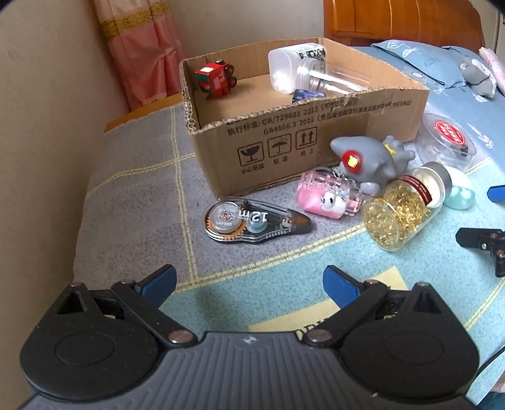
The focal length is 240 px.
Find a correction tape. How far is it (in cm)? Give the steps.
Location: (252, 222)
Opposite edges: (204, 218), (311, 223)
Apparent span = √((311 − 204)² + (223 − 218)²) = 107 px
Actual span ≈ 8.7 cm
Distance = focal length × actual span / apparent span = 240 × 8.7 / 107 = 19.5 cm
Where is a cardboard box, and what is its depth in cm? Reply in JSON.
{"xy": [284, 148], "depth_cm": 18.4}
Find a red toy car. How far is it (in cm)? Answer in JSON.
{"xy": [215, 77], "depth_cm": 27.3}
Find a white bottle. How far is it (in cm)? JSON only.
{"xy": [284, 68], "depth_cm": 26.6}
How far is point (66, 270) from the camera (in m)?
0.23
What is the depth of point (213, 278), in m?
0.17
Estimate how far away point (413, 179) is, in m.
0.15
